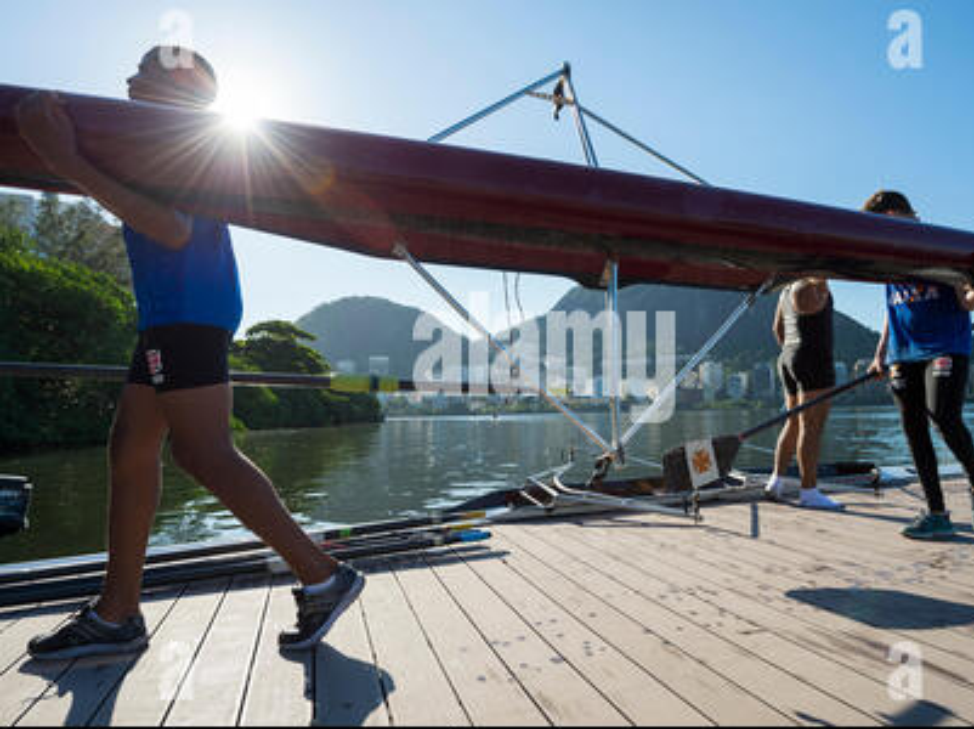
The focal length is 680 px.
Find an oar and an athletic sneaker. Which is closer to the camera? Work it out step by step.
Oar: at (734, 441), depth ~ 350.6 cm
Athletic sneaker: at (91, 637), depth ~ 177.7 cm
Compare the depths: 177.7 < 350.6
Closer to the camera: athletic sneaker
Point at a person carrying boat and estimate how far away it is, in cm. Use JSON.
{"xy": [173, 382], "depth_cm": 168.0}
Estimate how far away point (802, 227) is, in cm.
152.9
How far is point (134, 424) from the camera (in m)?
1.783
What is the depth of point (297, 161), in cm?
128.0
